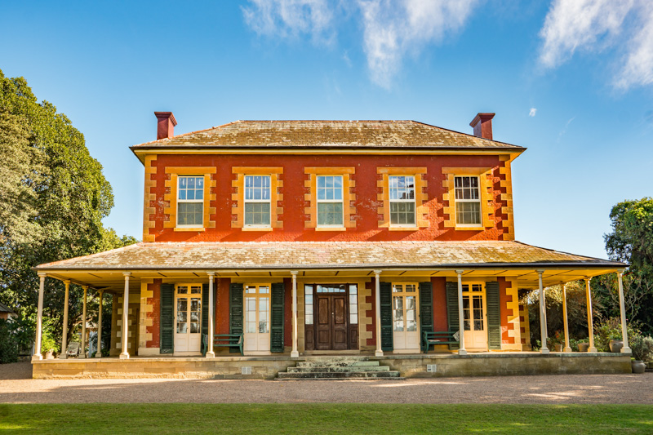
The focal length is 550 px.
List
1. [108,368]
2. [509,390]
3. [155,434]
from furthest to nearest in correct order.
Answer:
[108,368], [509,390], [155,434]

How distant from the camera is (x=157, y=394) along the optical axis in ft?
36.3

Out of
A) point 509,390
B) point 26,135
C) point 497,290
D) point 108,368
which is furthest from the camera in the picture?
point 26,135

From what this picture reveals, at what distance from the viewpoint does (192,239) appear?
16.7 meters

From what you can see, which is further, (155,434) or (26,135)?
(26,135)

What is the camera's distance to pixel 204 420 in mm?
8438

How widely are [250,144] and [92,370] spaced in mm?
7822

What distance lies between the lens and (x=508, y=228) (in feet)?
57.0

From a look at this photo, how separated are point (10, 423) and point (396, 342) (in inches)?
416

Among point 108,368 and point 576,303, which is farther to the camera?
point 576,303

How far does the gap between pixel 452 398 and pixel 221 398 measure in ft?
14.3

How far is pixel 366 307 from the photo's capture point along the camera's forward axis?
16.4 meters

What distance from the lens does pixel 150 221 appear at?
16766 millimetres

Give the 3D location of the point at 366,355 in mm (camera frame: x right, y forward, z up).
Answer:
(1092, 15250, -3807)

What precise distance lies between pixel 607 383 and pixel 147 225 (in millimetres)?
12971

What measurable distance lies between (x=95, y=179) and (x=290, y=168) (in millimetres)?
11887

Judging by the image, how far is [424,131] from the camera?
18984 millimetres

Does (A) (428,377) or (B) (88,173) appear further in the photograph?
(B) (88,173)

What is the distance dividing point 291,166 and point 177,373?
7.02 meters

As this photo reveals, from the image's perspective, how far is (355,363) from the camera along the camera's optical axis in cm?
1432

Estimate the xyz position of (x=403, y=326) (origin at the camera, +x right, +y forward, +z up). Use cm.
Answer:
(229, 1642, -325)

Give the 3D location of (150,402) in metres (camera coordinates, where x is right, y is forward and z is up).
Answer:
(-3.17, 9.97, -3.34)

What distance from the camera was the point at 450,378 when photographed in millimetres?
13883
